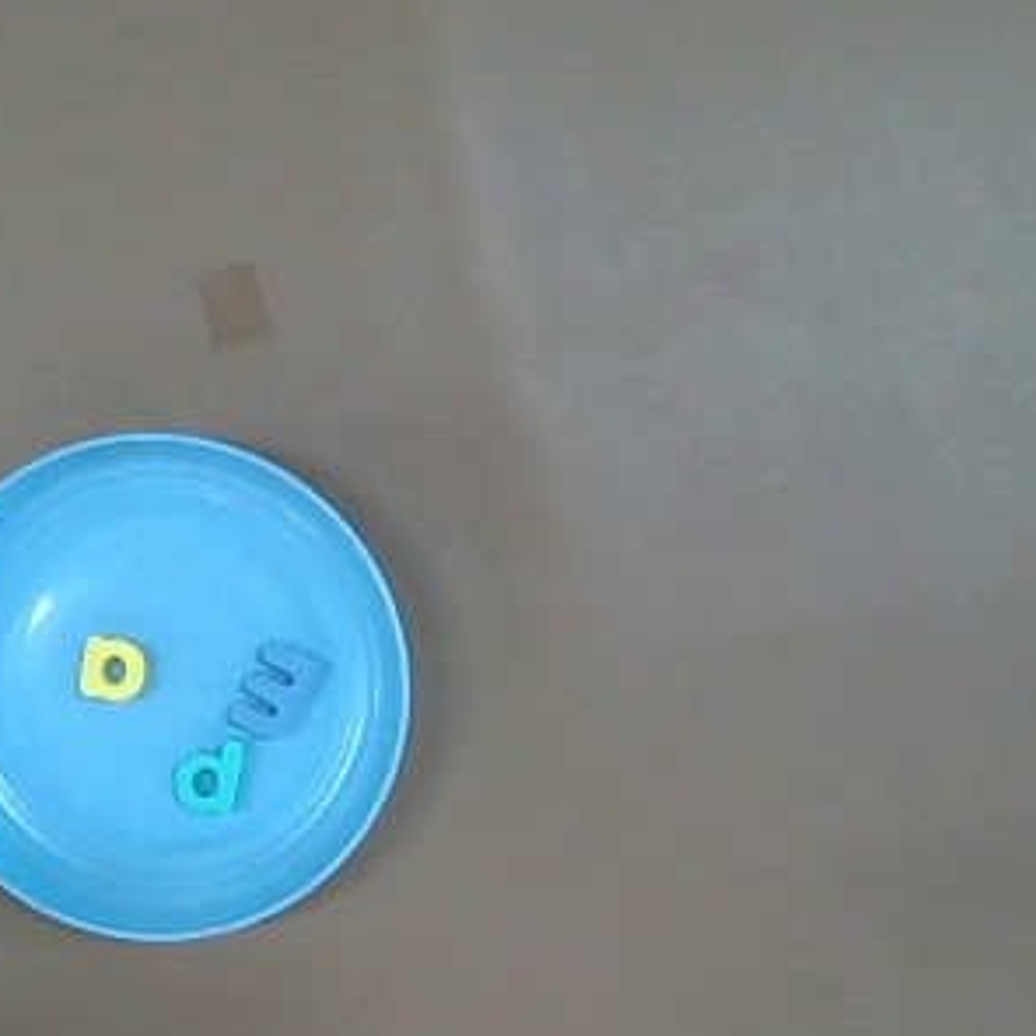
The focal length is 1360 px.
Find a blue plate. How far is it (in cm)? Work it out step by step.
Location: (8, 813)
Opposite edges: (155, 435), (155, 943)
Size in the image = 943 − 435 = 508 px
Real size ≈ 19.9 cm
Distance = focal length × real size ÷ size in the image = 1360 × 19.9 ÷ 508 = 53.3 cm
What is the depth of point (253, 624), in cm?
54.3
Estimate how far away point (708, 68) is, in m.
0.522
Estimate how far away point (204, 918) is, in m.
0.541
